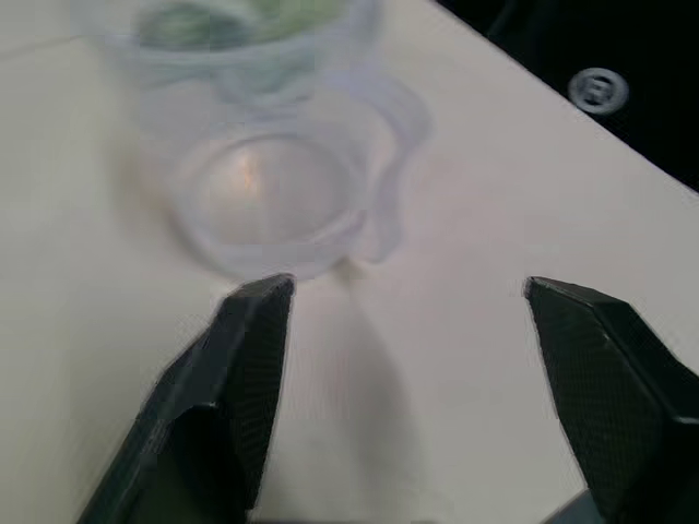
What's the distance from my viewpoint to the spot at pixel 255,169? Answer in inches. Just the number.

8.9

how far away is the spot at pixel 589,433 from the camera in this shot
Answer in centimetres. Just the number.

7.3

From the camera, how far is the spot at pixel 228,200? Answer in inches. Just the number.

8.5

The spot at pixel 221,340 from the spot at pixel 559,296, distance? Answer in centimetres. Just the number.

6.5

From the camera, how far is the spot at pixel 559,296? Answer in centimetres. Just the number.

8.5

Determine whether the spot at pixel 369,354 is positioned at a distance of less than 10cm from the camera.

No

